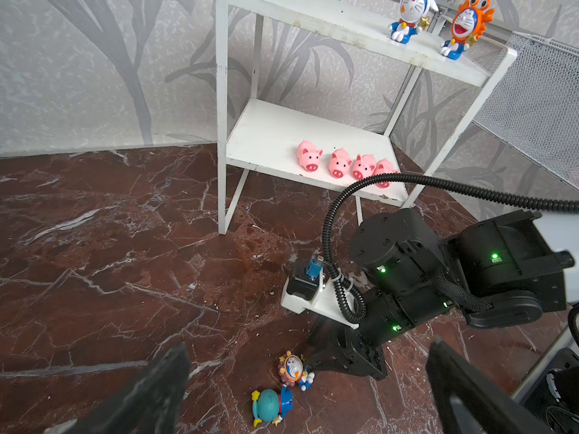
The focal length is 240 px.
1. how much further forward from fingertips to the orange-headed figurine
about 24.1 cm
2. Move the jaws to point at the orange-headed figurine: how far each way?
right: 17.0 cm and up: 13.9 cm
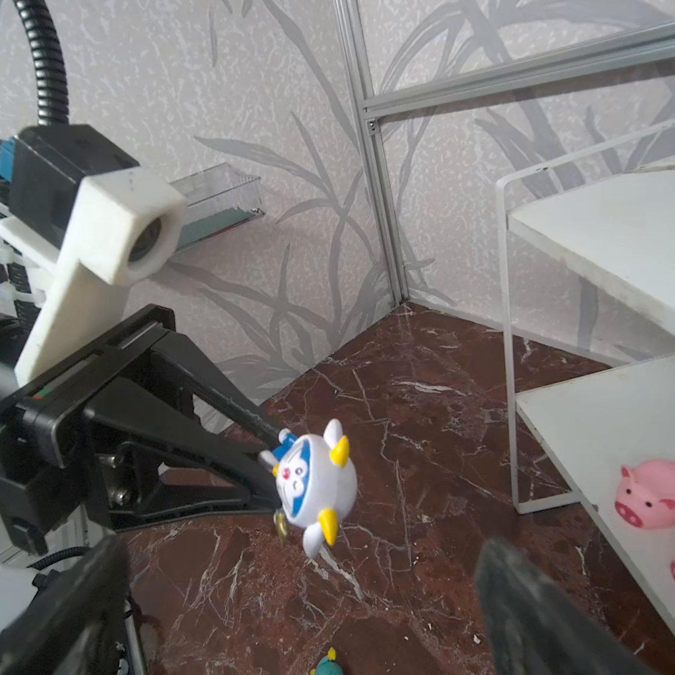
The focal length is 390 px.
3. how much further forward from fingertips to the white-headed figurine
about 3.7 cm
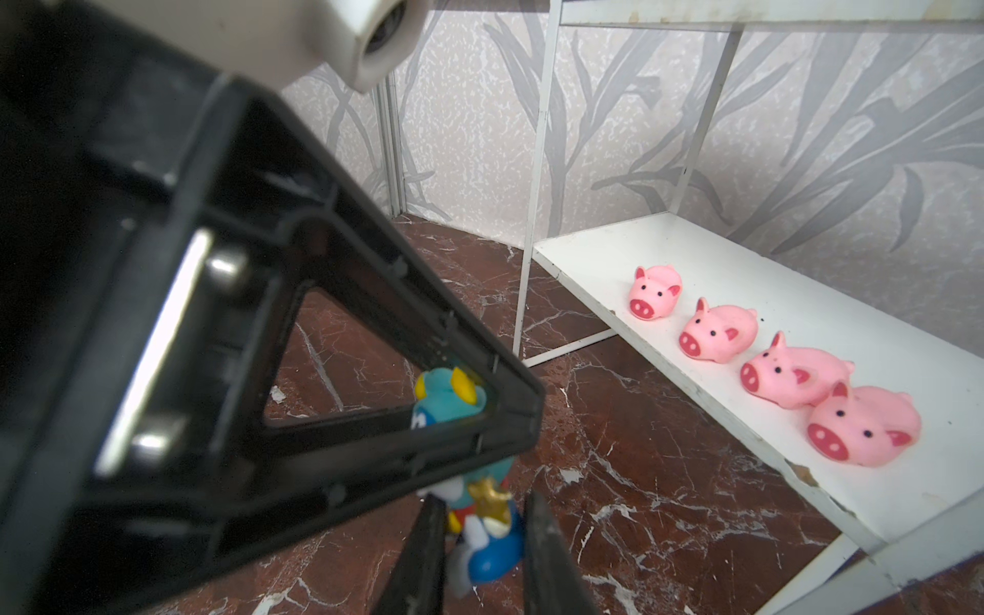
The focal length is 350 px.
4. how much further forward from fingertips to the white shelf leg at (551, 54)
about 24.0 cm
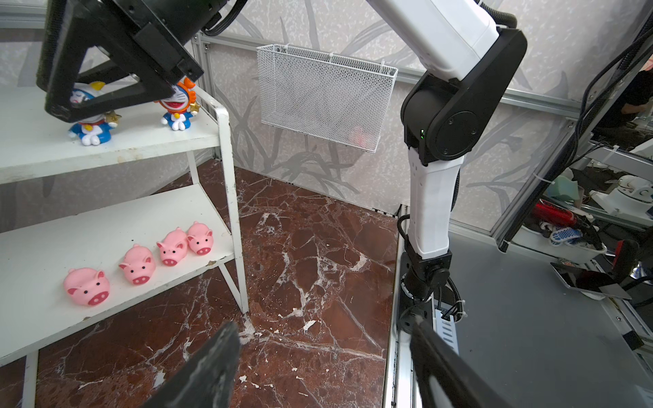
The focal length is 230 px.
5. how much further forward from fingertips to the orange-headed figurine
about 18.6 cm
